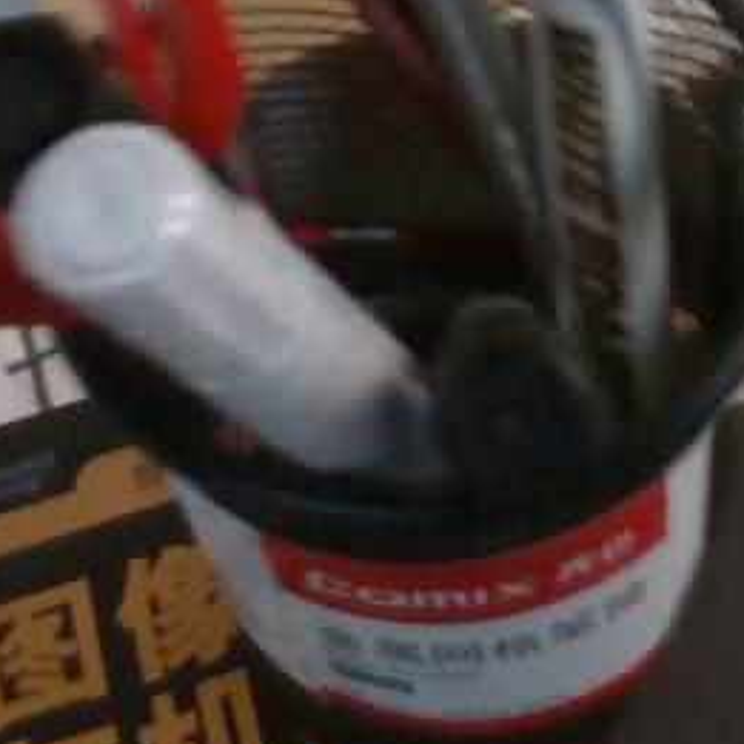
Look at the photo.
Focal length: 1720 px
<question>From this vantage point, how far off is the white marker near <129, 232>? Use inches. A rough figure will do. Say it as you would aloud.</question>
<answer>Five inches</answer>
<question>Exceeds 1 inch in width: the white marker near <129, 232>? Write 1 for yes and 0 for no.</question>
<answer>0</answer>
